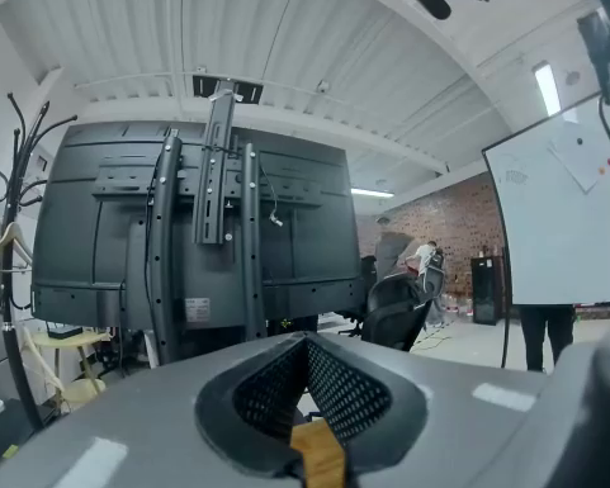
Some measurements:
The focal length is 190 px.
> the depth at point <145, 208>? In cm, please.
40.2
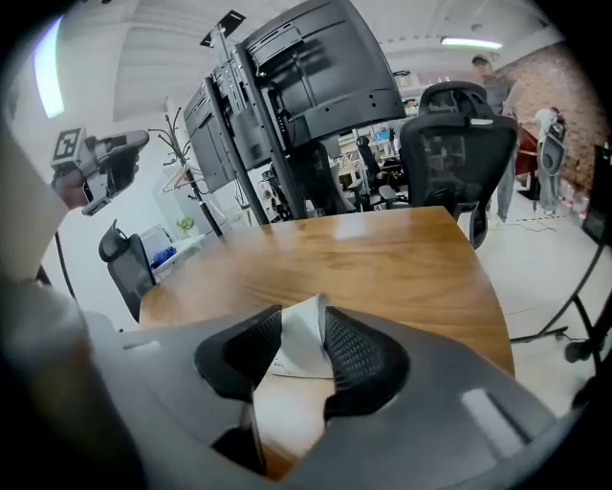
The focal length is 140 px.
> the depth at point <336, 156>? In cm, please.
202.7
